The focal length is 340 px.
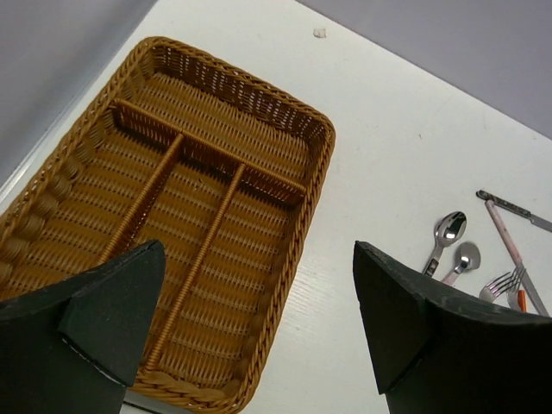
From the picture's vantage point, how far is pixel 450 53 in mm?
636

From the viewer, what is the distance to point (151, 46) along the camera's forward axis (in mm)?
443

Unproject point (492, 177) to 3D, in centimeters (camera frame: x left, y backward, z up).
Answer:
(-41.6, -62.7, 6.2)

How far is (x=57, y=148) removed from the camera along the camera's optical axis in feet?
1.191

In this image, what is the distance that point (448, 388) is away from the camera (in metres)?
0.070

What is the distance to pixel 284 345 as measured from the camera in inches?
16.44

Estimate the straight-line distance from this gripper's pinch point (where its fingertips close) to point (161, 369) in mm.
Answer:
283

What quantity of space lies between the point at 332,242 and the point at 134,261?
0.394 m

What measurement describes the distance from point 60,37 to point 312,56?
390 millimetres

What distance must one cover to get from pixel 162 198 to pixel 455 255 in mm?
455

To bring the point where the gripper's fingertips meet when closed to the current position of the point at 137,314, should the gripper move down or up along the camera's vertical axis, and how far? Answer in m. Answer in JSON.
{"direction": "down", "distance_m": 0.020}

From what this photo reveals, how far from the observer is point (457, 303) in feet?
0.261

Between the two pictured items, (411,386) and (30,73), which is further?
(30,73)

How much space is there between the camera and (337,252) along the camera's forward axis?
482 millimetres

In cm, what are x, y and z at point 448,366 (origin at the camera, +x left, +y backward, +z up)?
(-3.6, -6.8, -3.2)

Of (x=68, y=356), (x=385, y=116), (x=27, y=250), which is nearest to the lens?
(x=68, y=356)

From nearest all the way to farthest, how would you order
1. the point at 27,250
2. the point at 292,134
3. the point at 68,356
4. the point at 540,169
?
the point at 68,356, the point at 27,250, the point at 292,134, the point at 540,169

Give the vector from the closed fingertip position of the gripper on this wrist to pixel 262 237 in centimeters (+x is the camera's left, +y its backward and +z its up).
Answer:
(0.4, -30.0, -1.9)

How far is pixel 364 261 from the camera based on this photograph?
130mm

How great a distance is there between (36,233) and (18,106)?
0.159 metres

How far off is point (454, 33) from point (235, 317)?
61.6 cm

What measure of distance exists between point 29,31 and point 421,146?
1.939 feet

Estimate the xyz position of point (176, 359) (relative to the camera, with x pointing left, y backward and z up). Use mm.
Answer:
(102, -370, -164)

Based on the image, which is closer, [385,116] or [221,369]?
[221,369]

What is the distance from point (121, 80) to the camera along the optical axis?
412 millimetres

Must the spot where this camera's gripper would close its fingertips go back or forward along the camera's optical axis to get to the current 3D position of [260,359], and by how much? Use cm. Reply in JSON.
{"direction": "forward", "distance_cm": 19.6}

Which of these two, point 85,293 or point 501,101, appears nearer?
point 85,293
